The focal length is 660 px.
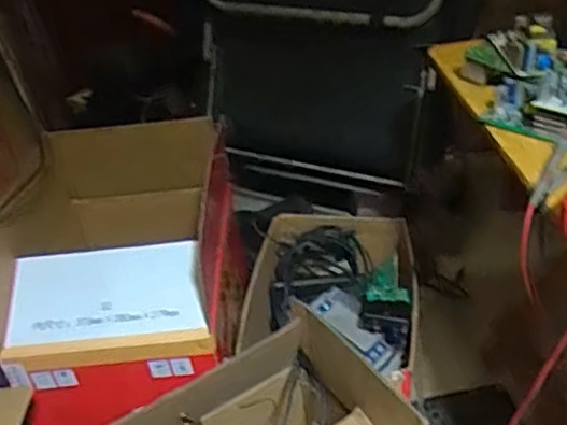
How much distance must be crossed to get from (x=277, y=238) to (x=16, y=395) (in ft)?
1.63

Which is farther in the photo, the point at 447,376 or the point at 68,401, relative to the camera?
the point at 447,376

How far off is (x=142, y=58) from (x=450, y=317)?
2.910 feet

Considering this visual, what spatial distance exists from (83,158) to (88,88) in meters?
0.55

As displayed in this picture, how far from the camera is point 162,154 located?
1.12 m

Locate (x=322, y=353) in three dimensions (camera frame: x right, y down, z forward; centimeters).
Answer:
(4.2, 15.2, 71.6)

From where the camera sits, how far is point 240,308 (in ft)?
3.57

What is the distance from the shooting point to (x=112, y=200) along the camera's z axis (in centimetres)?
118.1

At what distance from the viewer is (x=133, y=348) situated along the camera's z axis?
898mm

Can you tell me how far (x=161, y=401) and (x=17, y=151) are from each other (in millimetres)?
514

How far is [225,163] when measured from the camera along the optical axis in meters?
1.44

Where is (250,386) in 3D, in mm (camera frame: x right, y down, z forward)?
(-39, 206, 791)

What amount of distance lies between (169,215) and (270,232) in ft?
0.59

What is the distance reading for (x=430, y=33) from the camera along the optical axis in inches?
43.39

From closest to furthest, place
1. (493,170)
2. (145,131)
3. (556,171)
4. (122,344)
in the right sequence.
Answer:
(556,171), (122,344), (145,131), (493,170)

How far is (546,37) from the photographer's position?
75.4cm

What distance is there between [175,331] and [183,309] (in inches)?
1.22

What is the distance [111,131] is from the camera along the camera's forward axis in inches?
43.78

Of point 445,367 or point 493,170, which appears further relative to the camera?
point 493,170

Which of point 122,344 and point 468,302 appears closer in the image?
point 122,344

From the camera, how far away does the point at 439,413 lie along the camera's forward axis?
1.06 metres

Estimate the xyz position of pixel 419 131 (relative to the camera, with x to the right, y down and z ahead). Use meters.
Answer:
(0.240, -0.143, 1.155)

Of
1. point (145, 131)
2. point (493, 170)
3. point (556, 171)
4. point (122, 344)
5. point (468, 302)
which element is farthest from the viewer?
point (493, 170)
